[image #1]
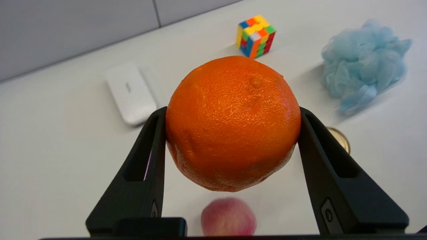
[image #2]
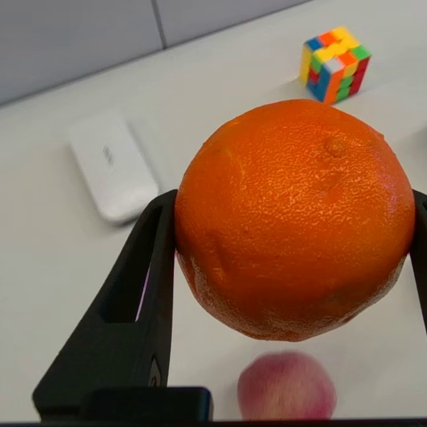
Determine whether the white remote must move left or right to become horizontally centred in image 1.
right
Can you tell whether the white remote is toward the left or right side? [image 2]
left
